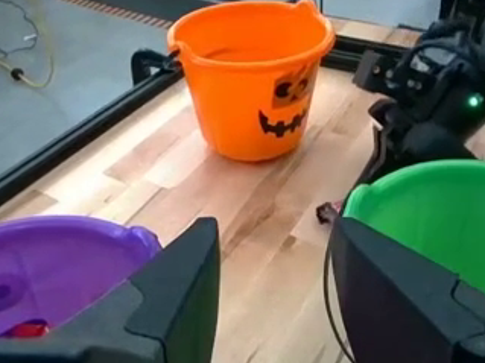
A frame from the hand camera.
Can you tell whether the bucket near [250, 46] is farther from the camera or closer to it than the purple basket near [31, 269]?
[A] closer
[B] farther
B
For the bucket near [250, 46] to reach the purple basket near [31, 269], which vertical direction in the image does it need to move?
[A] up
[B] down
B
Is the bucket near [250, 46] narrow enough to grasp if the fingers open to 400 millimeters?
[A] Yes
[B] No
A
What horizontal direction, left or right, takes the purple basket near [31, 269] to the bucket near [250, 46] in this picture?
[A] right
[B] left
A
